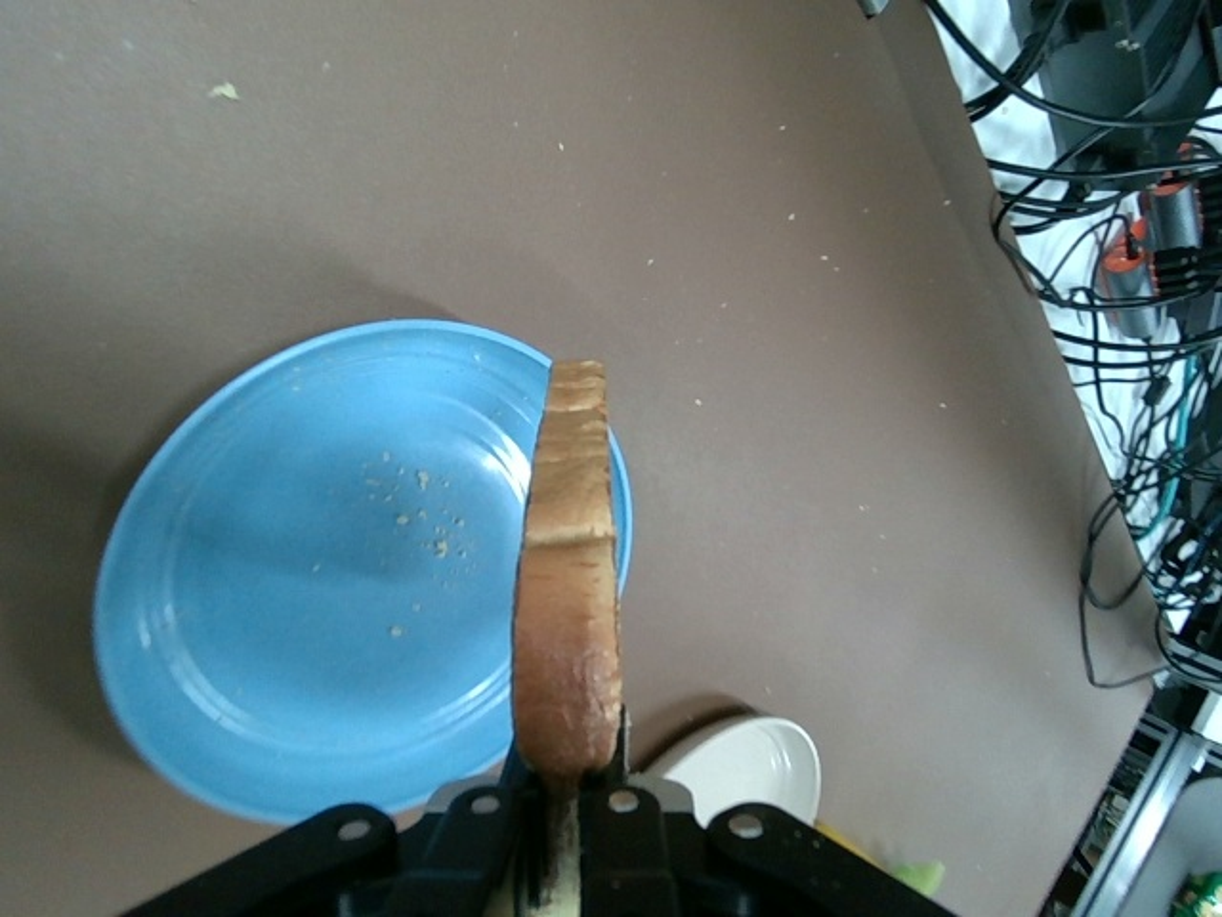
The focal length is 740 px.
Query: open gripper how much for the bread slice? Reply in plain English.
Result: Around 1.7 centimeters, I'd say.
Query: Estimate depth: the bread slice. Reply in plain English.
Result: Maybe 12.2 centimeters.
